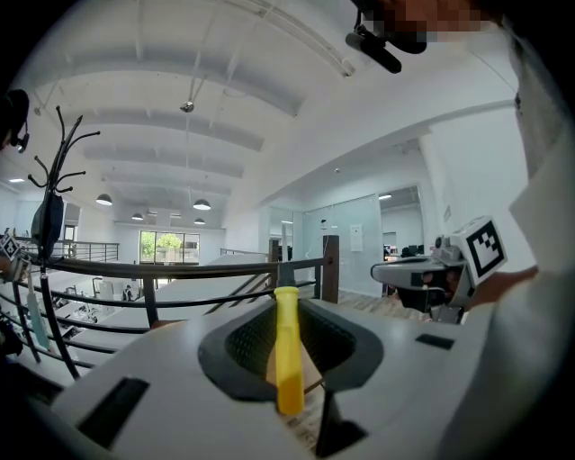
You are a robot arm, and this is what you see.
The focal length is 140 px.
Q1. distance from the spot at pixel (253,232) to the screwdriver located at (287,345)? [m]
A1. 4.103 m

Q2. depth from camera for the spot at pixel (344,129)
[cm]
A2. 138.9 cm

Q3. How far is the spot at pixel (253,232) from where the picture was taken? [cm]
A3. 405.6 cm

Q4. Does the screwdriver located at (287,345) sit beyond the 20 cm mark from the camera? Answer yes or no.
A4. no

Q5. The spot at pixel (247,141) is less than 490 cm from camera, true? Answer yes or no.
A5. yes

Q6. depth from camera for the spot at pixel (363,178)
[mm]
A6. 3078 mm

